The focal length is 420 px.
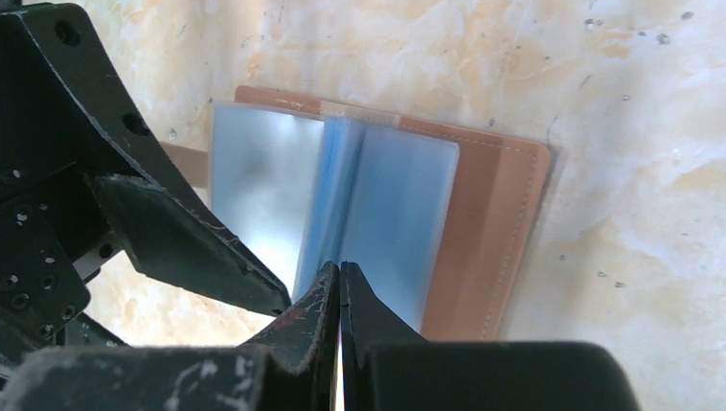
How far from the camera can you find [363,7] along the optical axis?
0.182 m

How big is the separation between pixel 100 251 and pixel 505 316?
0.530 feet

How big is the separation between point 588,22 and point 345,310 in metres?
0.120

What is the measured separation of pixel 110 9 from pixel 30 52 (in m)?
0.223

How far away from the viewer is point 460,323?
0.538 ft

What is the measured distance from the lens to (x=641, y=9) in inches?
5.02

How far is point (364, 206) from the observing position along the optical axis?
163mm

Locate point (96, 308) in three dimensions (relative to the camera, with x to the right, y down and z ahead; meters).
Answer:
(-0.226, 0.087, 0.341)

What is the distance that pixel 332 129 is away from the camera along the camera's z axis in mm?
154

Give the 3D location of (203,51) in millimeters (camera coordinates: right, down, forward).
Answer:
(-95, -92, 244)

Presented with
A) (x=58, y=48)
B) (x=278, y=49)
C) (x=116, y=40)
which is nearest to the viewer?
(x=58, y=48)

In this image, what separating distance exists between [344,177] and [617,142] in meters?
0.092

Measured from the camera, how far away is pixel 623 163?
0.132m

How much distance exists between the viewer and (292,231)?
6.25 inches

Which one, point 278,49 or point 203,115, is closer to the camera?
point 278,49

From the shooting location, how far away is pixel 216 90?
0.784 feet

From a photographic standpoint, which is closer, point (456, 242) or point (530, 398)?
point (530, 398)

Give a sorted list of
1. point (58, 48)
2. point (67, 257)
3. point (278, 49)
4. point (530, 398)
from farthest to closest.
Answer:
1. point (278, 49)
2. point (67, 257)
3. point (58, 48)
4. point (530, 398)

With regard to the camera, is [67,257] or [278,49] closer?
[67,257]

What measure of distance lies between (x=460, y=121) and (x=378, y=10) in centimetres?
6.2

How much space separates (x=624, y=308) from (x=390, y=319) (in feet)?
0.292

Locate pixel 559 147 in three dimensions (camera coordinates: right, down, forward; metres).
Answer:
(0.067, -0.020, 0.142)

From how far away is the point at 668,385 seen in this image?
0.419 ft
